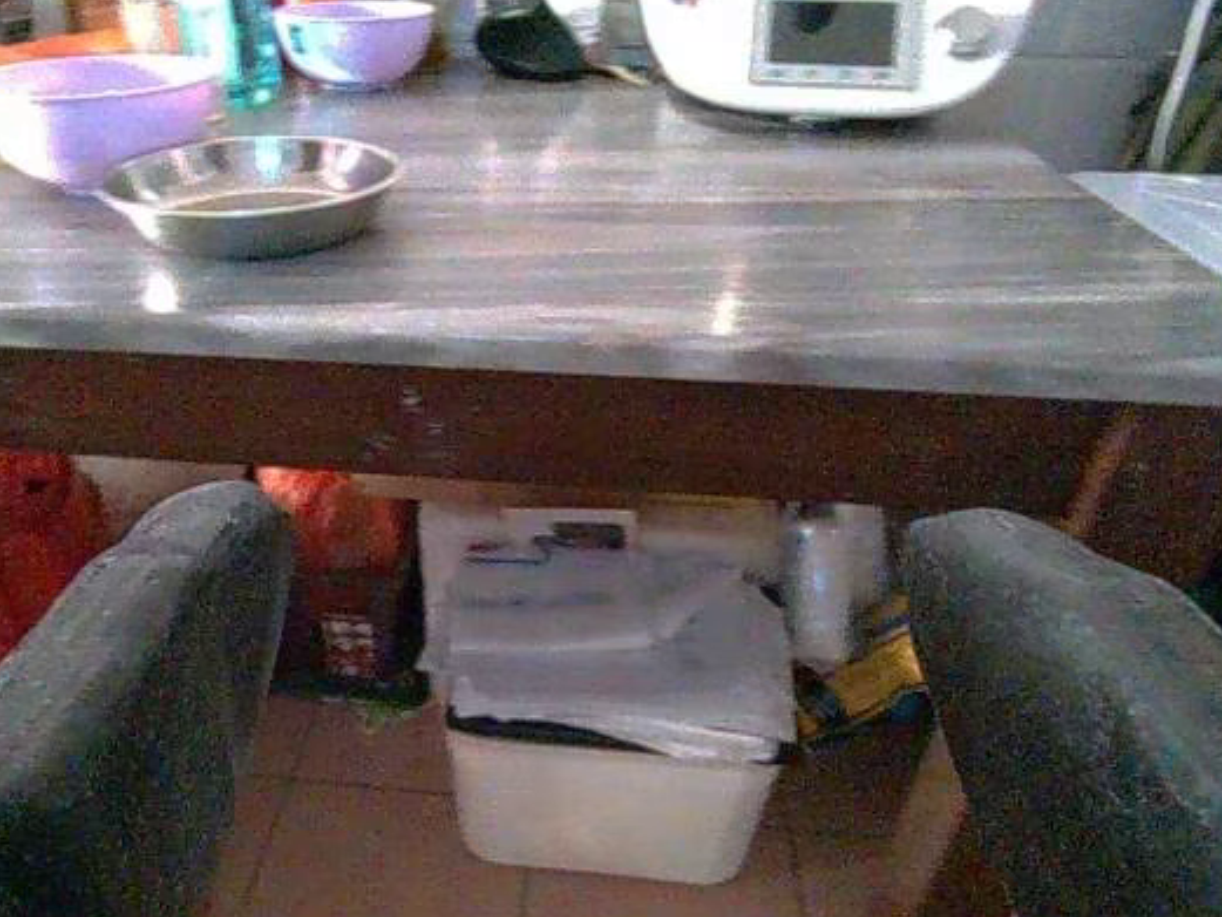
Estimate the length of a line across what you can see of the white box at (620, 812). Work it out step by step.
Physical span ≈ 29.2 cm
Edges: (456, 794), (757, 827)
Span in pixels = √((757 − 456)² + (827 − 794)²) = 303 px
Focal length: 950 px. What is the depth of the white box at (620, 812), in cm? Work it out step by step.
Distance = focal length × physical span ÷ span in pixels = 950 × 29.2 ÷ 303 = 91.6 cm
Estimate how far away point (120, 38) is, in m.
0.884
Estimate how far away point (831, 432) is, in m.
0.397
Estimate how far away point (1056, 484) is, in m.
0.406
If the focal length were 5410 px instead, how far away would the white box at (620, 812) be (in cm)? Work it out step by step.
Distance = focal length × physical span ÷ span in pixels = 5410 × 29.2 ÷ 303 = 521.4 cm
